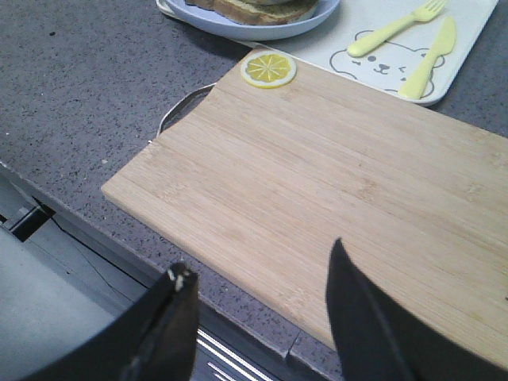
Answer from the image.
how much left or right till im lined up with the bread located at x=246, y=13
12 mm to the left
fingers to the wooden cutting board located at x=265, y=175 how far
220 mm
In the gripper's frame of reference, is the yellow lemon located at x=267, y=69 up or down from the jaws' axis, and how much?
37 mm up
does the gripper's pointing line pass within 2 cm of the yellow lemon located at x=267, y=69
no
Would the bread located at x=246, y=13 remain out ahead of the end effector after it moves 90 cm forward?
no
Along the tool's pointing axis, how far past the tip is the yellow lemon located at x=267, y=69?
327 mm
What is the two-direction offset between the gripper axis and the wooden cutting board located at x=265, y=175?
7 mm to the right and 41 mm down
